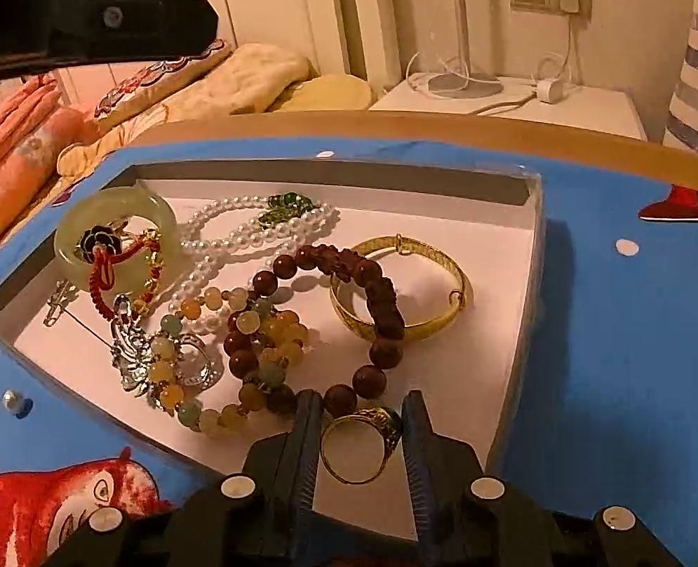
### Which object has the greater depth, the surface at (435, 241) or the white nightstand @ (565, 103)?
white nightstand @ (565, 103)

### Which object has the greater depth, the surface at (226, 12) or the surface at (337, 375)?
surface at (226, 12)

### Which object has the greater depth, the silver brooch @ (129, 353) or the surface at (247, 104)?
surface at (247, 104)

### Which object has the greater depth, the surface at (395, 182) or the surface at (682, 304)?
surface at (395, 182)

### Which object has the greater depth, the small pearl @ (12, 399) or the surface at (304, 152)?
surface at (304, 152)

